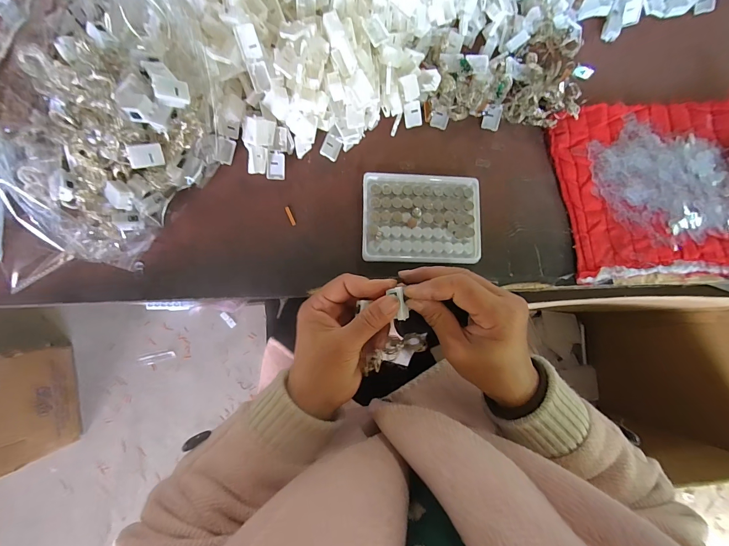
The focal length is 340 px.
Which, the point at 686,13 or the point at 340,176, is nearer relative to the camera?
the point at 340,176

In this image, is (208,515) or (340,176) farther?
(340,176)

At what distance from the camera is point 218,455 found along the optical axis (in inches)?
11.33

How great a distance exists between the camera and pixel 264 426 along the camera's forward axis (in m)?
0.277

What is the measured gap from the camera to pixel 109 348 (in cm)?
100.4

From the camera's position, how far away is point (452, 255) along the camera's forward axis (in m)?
0.368

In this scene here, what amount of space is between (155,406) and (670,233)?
1.257 meters

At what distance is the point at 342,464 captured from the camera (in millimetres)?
255

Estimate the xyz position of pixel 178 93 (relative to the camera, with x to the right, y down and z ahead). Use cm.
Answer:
(-16.1, -15.5, 29.1)

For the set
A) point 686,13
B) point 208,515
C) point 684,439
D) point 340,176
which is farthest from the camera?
point 684,439

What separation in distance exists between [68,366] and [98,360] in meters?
0.068

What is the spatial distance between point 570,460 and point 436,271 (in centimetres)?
19.5

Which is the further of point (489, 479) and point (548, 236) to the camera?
point (548, 236)

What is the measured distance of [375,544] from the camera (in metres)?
0.190

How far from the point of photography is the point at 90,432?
0.974 meters

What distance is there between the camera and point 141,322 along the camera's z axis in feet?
3.316

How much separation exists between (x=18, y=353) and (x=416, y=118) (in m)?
1.080

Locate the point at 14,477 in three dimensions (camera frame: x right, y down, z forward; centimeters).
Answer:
(-95.2, 55.6, 91.2)

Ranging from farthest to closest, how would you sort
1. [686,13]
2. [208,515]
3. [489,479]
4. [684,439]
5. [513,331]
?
[684,439]
[686,13]
[208,515]
[513,331]
[489,479]

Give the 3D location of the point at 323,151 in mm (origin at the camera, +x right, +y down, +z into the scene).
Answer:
(-45, -135, 373)

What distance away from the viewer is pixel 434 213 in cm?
37.1

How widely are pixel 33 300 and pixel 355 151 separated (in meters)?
0.374

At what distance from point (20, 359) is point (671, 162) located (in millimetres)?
1338
